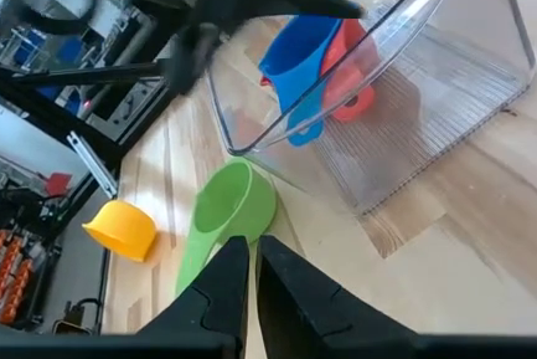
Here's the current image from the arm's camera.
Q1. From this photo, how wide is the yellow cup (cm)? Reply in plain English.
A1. Maybe 7.1 cm.

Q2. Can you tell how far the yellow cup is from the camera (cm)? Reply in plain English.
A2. 44.9 cm or so.

